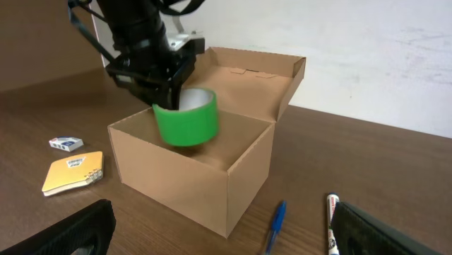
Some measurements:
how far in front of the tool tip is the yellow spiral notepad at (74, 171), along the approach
Close to 22.8 centimeters.

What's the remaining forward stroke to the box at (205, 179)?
12.8 centimeters in the pointing direction.

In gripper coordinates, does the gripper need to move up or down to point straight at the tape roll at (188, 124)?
In the gripper's frame, pointing straight at the tape roll at (188, 124) requires the gripper to move down.

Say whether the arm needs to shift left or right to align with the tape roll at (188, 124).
Looks like left.

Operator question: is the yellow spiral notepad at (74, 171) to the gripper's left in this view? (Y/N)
Y

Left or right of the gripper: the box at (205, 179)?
The box at (205, 179)? left.

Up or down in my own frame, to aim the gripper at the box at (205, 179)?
For pointing at the box at (205, 179), the required vertical shift in the gripper frame is down.

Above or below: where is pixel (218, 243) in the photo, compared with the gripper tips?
Pixel (218, 243) appears below the gripper tips in the photo.

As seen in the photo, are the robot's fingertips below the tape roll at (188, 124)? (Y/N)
Y.

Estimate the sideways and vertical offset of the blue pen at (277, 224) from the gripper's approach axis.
The in-plane displacement from the gripper axis to the blue pen at (277, 224) amounts to 6.6 centimeters to the right and 16.0 centimeters down.

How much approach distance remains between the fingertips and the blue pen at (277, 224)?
Looks like 14.0 centimeters.

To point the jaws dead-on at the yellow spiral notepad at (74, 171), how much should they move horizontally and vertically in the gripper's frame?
The gripper should go 24.1 centimeters to the left and 14.4 centimeters down.

